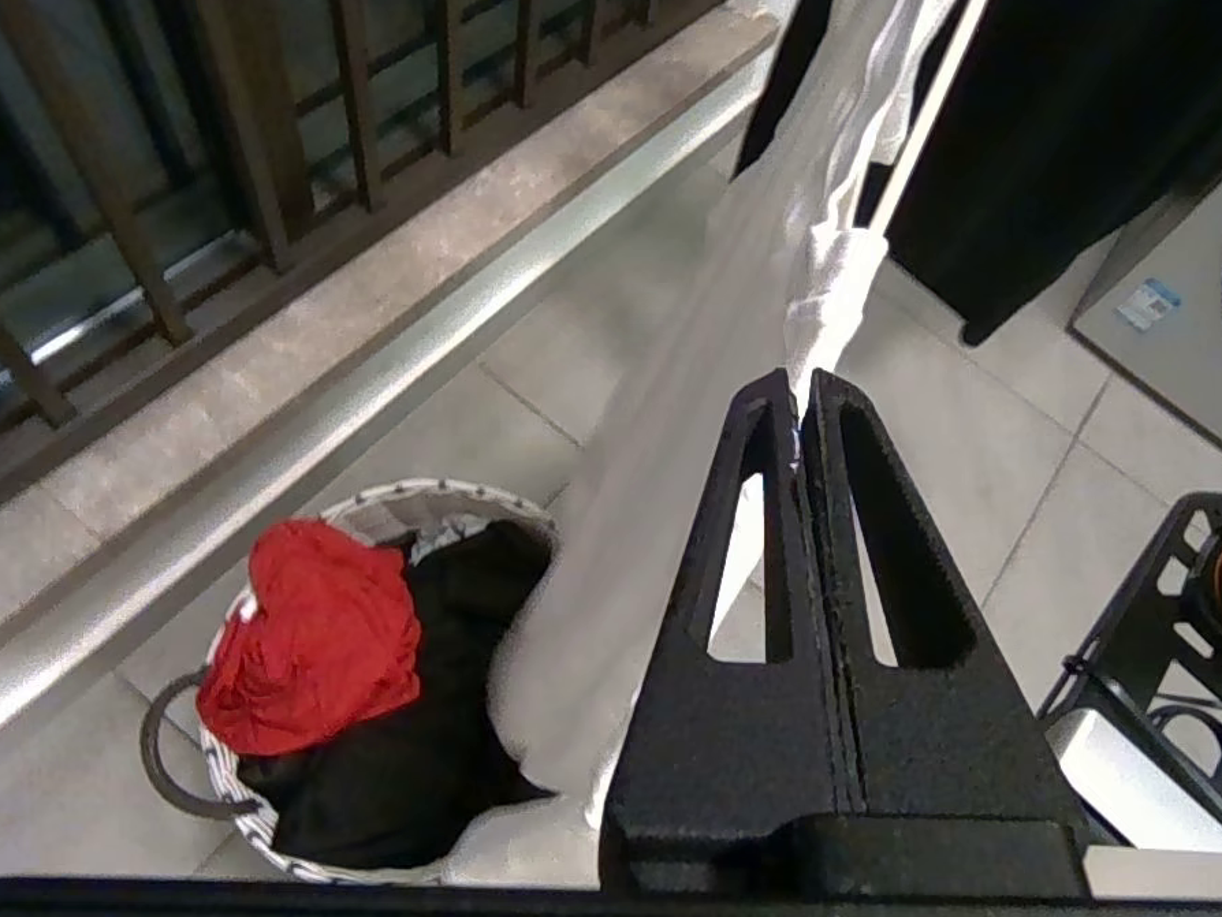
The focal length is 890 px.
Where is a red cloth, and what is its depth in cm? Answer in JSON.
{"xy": [313, 666], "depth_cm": 76.4}
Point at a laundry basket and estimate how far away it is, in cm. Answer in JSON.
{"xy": [440, 509], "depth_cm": 88.8}
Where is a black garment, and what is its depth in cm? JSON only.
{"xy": [380, 796], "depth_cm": 76.6}
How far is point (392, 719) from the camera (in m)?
0.798
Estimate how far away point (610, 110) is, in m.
1.237
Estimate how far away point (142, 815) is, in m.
1.012
